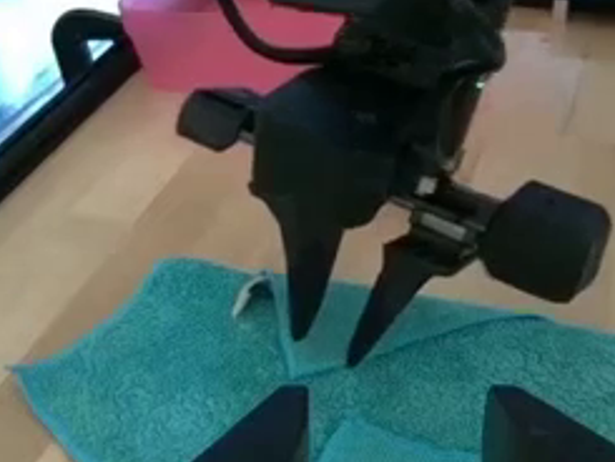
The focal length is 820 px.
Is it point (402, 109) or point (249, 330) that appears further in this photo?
point (249, 330)

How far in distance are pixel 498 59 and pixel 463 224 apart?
0.07m

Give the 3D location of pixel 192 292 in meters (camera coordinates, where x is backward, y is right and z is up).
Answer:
(-0.445, -0.063, -0.034)

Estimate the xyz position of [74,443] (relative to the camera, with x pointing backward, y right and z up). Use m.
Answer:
(-0.375, -0.109, -0.099)

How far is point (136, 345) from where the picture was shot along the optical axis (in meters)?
0.42

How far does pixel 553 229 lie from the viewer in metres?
0.31

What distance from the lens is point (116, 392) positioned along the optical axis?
0.40 m

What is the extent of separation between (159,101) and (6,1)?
9.251 ft

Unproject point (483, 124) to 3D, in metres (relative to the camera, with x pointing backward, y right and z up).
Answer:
(-0.561, 0.120, 0.072)

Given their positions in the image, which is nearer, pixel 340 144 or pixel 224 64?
pixel 340 144

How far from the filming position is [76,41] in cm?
67.0

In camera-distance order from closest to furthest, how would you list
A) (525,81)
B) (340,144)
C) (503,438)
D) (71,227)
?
(503,438), (340,144), (71,227), (525,81)

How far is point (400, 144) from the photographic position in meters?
0.29

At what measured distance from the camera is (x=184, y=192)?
530 mm

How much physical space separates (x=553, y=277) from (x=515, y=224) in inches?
0.98

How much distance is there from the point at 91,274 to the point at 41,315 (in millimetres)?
38

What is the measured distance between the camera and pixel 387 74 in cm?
31.5

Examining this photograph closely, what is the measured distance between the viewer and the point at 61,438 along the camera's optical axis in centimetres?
37.8

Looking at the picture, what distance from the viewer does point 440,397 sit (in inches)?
14.77

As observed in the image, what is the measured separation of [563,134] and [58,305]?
0.34 m

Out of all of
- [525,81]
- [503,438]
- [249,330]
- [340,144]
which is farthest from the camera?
[525,81]

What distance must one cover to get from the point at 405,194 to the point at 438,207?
4.3 centimetres

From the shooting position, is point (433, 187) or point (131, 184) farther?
point (131, 184)
